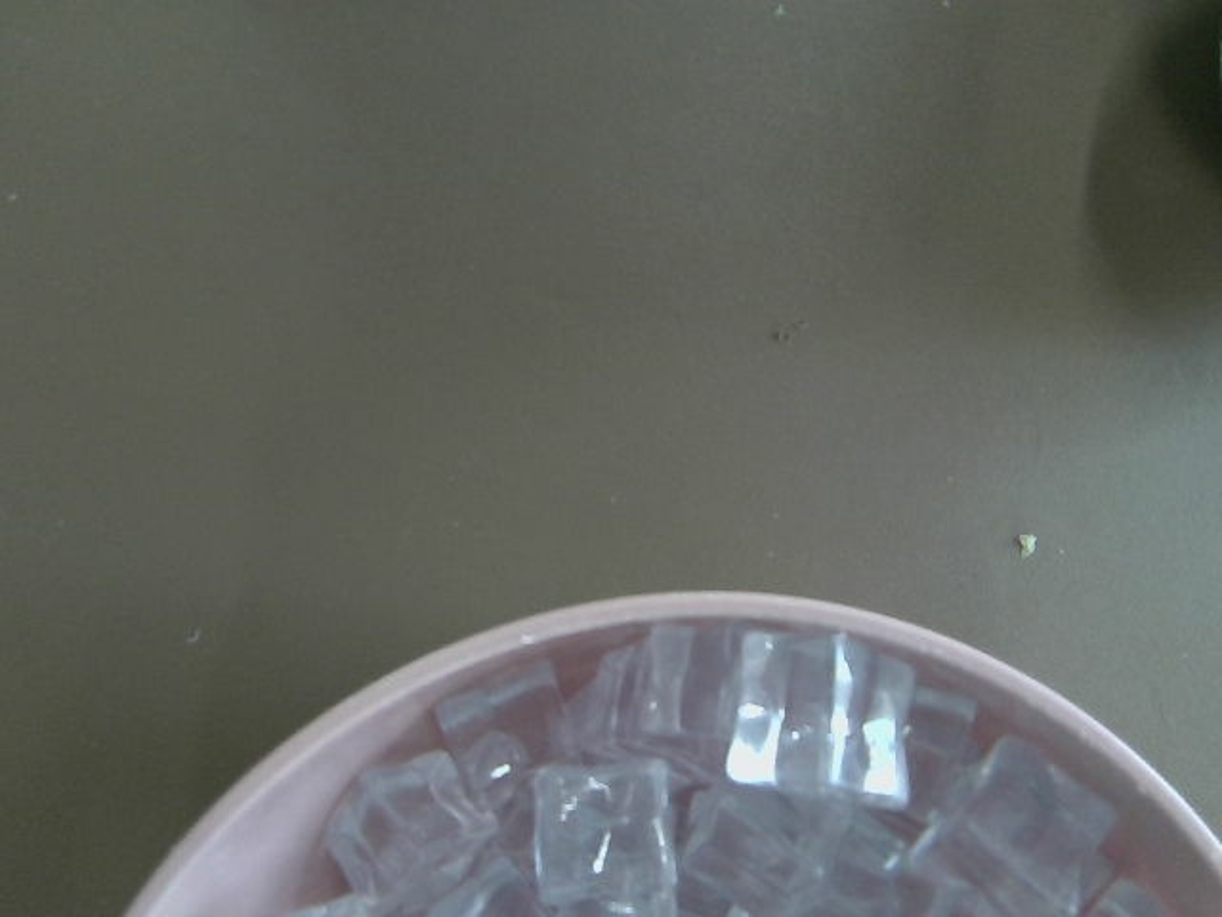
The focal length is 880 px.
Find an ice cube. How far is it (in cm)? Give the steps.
Pixel: (604, 849)
Edge pixels: (535, 839), (669, 831)
Apparent span = √((669 − 535)² + (839 − 831)²) = 134 px
Physical span ≈ 2.6 cm
Depth = focal length × physical span / apparent span = 880 × 2.6 / 134 = 17.1 cm
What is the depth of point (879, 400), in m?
0.237
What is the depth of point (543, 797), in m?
0.171
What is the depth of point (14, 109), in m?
0.231
